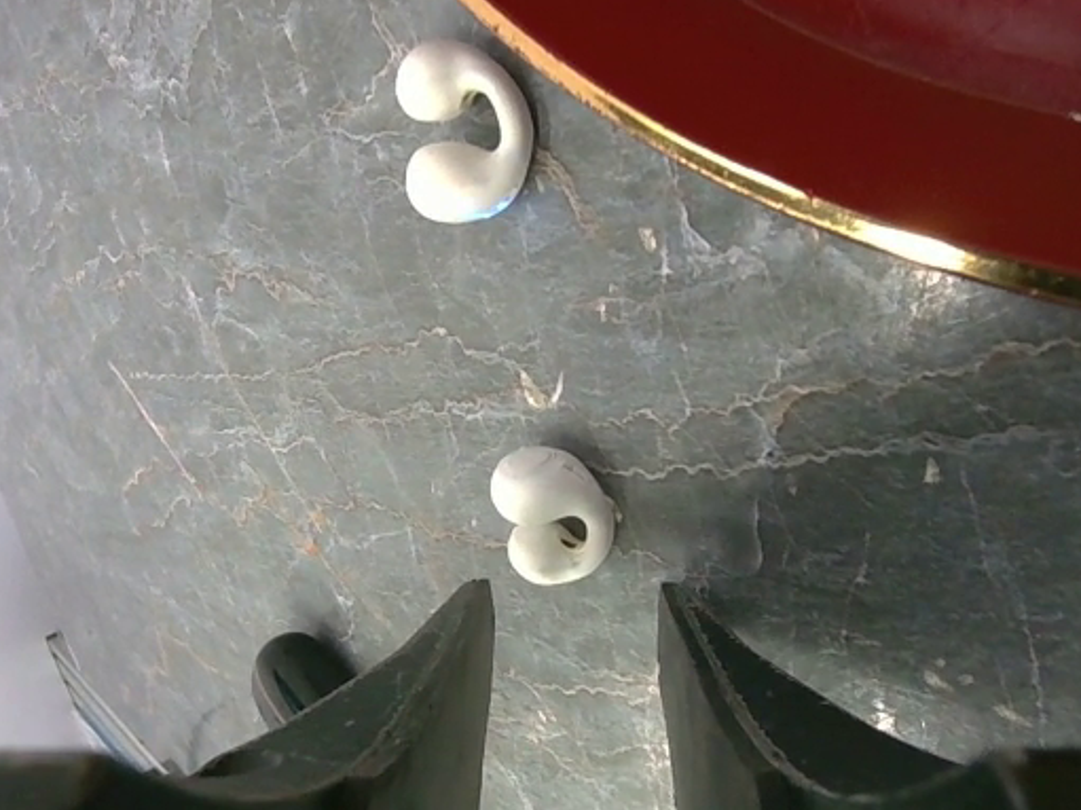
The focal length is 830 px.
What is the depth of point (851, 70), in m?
0.088
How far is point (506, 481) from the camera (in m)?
0.151
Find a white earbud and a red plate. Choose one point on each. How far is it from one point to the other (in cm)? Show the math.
White earbud: at (561, 514), depth ~ 15.0 cm
Red plate: at (1054, 136), depth ~ 7.7 cm
Gap in the image plane ~ 6.2 cm
Depth gap = 15.0 - 7.7 = 7.3 cm
Distance = sqrt(gap in the image plane**2 + depth gap**2) = sqrt(6.2**2 + 7.3**2) = 9.6 cm
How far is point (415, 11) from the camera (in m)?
0.139
